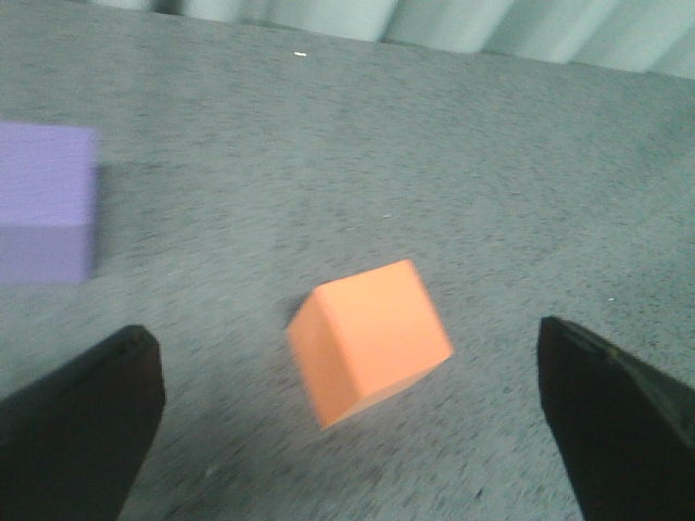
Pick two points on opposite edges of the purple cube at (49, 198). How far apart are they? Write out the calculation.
Physical size: about 8.0 cm
Edges: (49, 126), (49, 281)
Size in pixels = 281 - 126 = 155 px
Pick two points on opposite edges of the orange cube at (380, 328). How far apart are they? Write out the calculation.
Physical size: about 8.4 cm
Edges: (300, 367), (432, 303)
Size in pixels = sqrt((432 - 300)^2 + (367 - 303)^2) = 147 px
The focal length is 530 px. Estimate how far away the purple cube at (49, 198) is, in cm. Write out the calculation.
Distance from the camera = focal length * physical size / size in pixels = 530 * 8.0 / 155 = 27.4 cm
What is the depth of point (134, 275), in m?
0.303
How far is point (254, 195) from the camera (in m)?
0.361
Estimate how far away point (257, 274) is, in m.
0.331
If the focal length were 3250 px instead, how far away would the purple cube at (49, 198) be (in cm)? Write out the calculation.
Distance from the camera = focal length * physical size / size in pixels = 3250 * 8.0 / 155 = 167.7 cm
